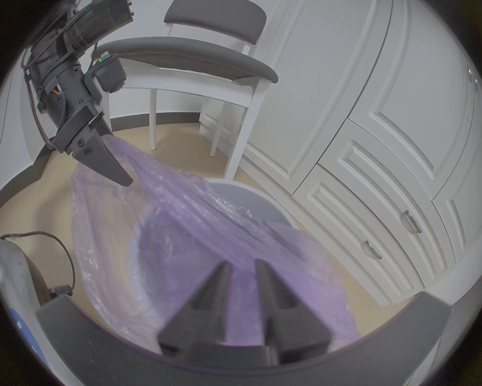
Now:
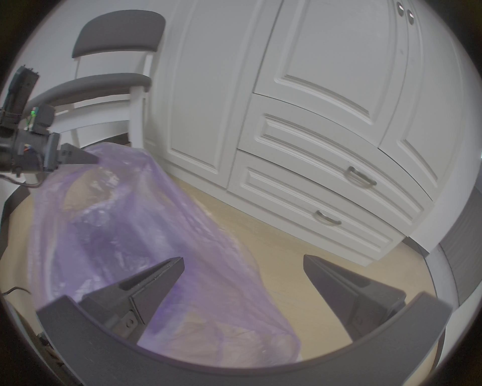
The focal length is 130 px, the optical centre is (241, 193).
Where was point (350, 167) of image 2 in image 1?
[406, 211]
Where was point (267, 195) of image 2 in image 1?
[328, 213]
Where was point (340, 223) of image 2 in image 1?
[380, 258]
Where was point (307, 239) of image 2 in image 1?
[345, 264]
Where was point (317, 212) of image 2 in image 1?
[366, 242]
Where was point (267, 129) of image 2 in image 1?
[350, 155]
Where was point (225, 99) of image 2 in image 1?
[319, 114]
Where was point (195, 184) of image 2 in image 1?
[259, 181]
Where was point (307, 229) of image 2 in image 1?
[350, 255]
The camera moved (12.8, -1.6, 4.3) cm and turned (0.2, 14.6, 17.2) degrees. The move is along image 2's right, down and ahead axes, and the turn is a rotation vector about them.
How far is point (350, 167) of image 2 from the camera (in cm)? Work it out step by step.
In image 1: (406, 211)
Lens distortion: too large to triangulate
Depth ≈ 30.4 cm
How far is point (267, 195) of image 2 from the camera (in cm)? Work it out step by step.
In image 1: (328, 213)
Lens distortion: too large to triangulate
Depth ≈ 47.5 cm
